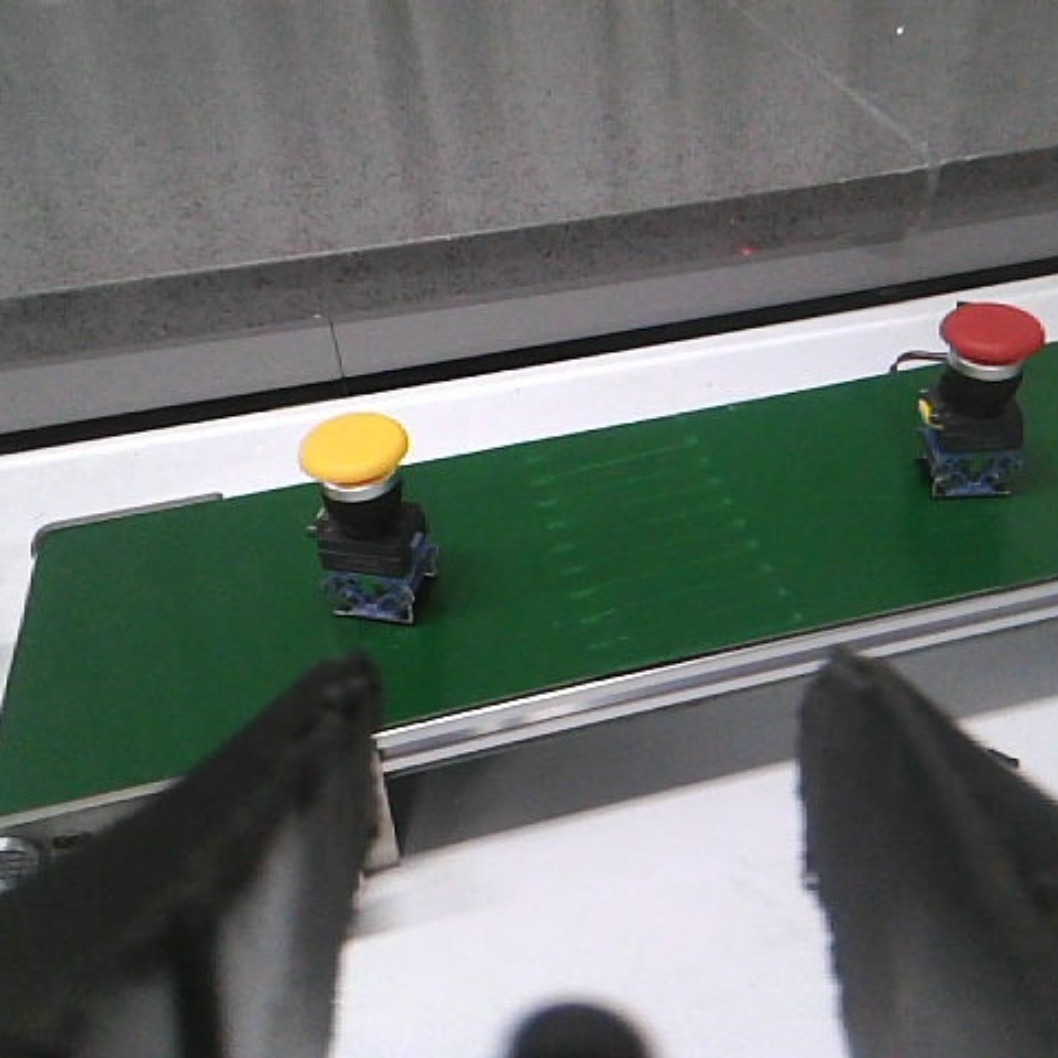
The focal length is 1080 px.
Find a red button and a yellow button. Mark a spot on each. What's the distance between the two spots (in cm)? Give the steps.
Red button: at (992, 331), depth ~ 42.3 cm
Yellow button: at (351, 450), depth ~ 37.7 cm
Difference across the image ~ 24.5 cm
Depth difference = 42.3 - 37.7 = 4.6 cm
Distance = sqrt(difference across the image**2 + depth difference**2) = sqrt(24.5**2 + 4.6**2) = 24.9 cm
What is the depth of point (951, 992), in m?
0.08
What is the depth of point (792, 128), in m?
0.71
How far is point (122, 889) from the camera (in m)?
0.07
